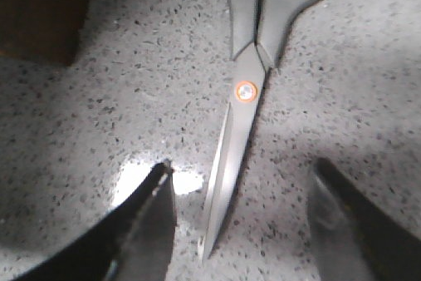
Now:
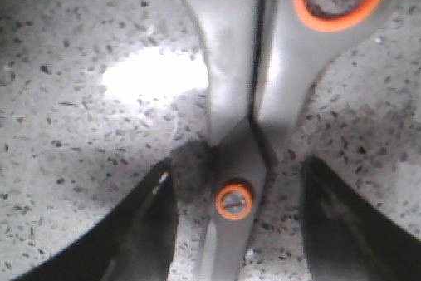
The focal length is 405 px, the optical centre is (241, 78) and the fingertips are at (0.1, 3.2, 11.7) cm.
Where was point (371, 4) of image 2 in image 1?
out of view
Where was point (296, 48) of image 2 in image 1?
[279, 2]
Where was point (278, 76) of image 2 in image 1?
[270, 18]
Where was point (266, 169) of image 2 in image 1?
[264, 72]
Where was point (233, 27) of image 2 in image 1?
out of view
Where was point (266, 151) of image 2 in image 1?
[263, 62]
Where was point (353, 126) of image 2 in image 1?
[315, 54]
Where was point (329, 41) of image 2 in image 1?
out of view
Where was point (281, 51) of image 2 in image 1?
[271, 3]
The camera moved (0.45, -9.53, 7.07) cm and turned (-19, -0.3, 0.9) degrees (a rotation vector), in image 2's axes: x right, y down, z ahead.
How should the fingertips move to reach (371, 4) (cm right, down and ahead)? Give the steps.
In image 1: out of view, so can't triangulate
Depth by eye ≈ 10.6 cm
Right of the camera = (x - centre x) × depth / focal length = (371 - 241) × 10.6 / 405 = 3.4 cm
Down from the camera = (y - centre y) × depth / focal length = (4 - 78) × 10.6 / 405 = -1.9 cm
From the fingertips = (right, down, depth) - fingertips = (3.4, -1.9, 10.6) - (0.1, 3.2, 11.7) = (3.3, -5.1, -1.1) cm
If I closed now, would that point be between the fingertips? no
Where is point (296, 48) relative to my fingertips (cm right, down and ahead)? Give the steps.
In image 1: (279, 2)
Lens distortion: small
With the camera's turn undone = (279, 2) rotated by (19, 0.3, -0.9) degrees = (284, -153)
Disparity in y = -153 - 48 = -201 px
Pixels from centre = -153 - 78 = -231 px
Depth = (focal length × move down - pixels from centre × move ahead) / disparity = (405 × (-9.53) - (-231) × 7.07) / (-201) = (-3859.65 - (-1633.17)) / (-201) = -2226.48 / (-201) = 11.1 cm
Right of the camera = (x - centre x) × depth / focal length = (296 - 241) × 11.1 / 405 = 1.5 cm
Down from the camera = (y - centre y) × depth / focal length = (48 - 78) × 11.1 / 405 = -0.8 cm
From the fingertips = (right, down, depth) - fingertips = (1.5, -0.8, 11.1) - (0.1, 3.2, 11.7) = (1.4, -4.0, -0.6) cm
If I closed now, would that point be between the fingertips? no
